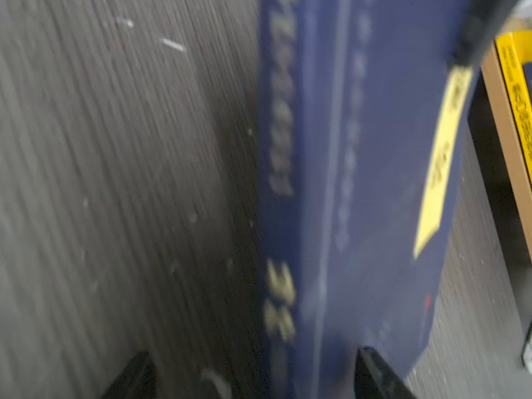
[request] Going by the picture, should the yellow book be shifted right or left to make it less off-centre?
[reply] left
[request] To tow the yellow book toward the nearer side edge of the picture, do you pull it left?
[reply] no
